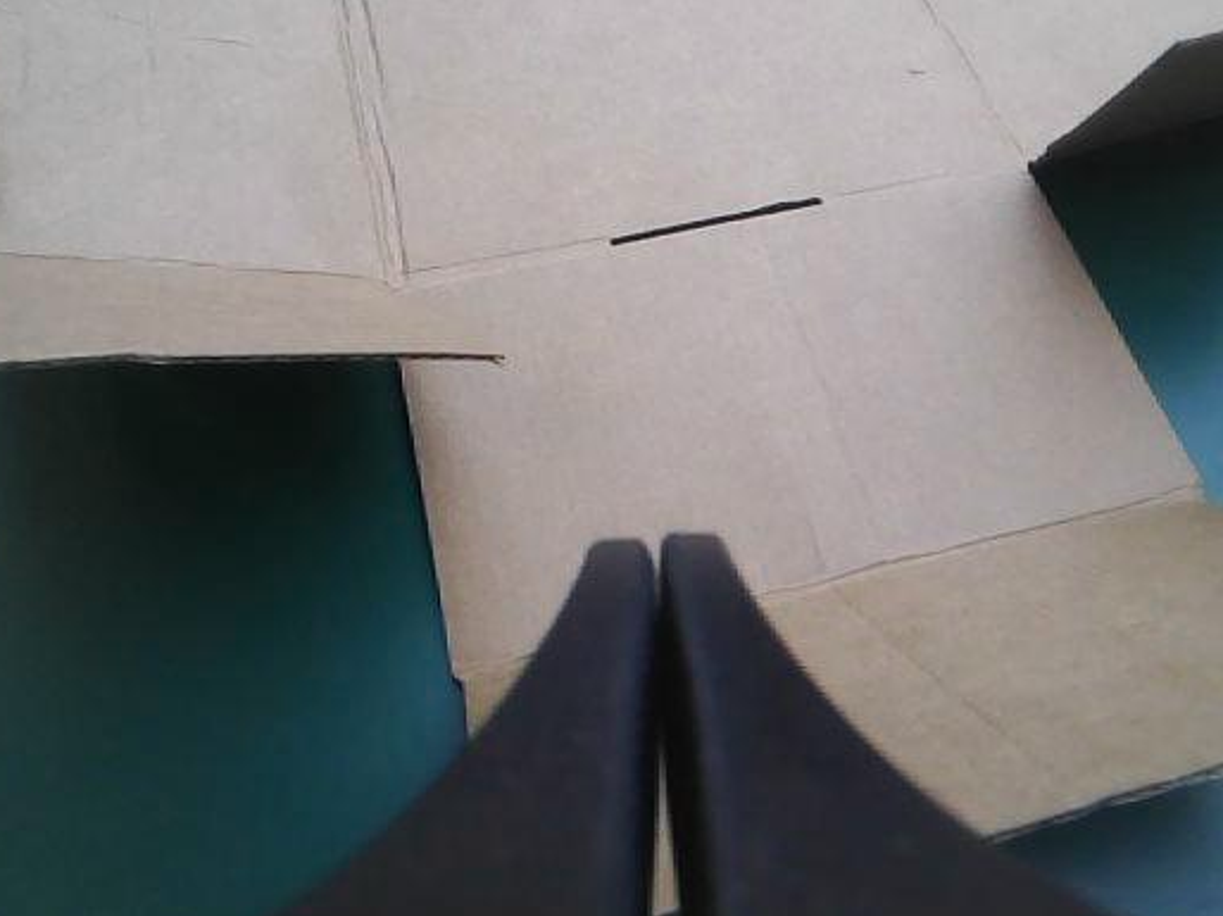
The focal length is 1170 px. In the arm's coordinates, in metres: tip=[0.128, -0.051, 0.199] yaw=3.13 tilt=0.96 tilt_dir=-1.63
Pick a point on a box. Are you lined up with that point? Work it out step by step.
Box: pixel (657, 41)
Spot straight below the gripper: (620, 859)
Offset right in the picture ≈ 0.013 m
Offset up in the picture ≈ 0.227 m
Picture right, in the arm's axes = (cos(yaw), sin(yaw)) = (cos(3.13), sin(3.13)) = (-1.000, 0.012)
Picture up, in the arm's axes = (-sin(yaw), cos(yaw)) = (-0.012, -1.000)
Move = offset right × picture right + offset up × picture up = 0.013 × (-1.000, 0.012) + 0.227 × (-0.012, -1.000) = (-0.016, -0.227) m
New position = tip + move = (0.128, -0.051) + (-0.016, -0.227) = (0.112, -0.278) m
Length of the move = √((-0.016)² + (-0.227)²) = 0.228 m
Lined up (within 0.02 m)? 0.228 ≥ 0.02, so no
